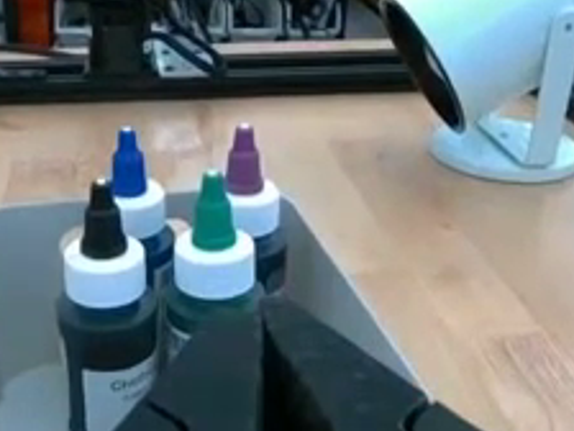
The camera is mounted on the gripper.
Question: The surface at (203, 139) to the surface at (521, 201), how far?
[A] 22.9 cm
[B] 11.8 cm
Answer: A

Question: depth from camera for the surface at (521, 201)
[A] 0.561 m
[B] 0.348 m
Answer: A

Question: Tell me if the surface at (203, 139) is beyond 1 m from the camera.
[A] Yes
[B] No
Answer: B

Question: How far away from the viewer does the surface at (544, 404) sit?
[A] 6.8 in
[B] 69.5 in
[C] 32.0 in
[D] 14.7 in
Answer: D

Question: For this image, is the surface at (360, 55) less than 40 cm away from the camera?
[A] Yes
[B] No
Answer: B

